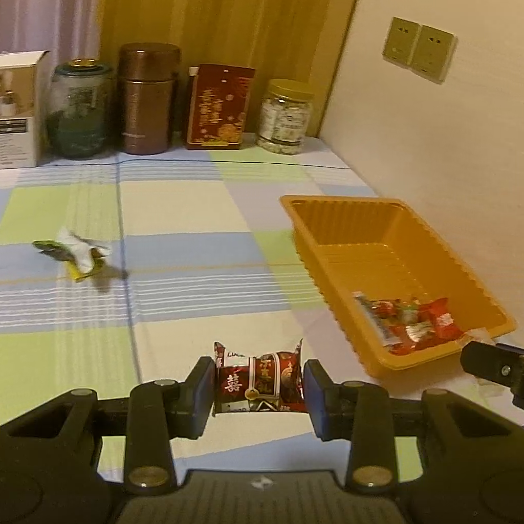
Could you tell me whether the small jar at (x=286, y=116) would fit into a gap 20 cm wide? Write 1 for yes and 0 for no.

1

Between the orange tray at (x=373, y=206) and the white box at (x=3, y=109), how far is it? In centimeters, please. Just the number.

59.4

The orange tray at (x=373, y=206) — depth? In centimeters, please. Just the number.

52.7

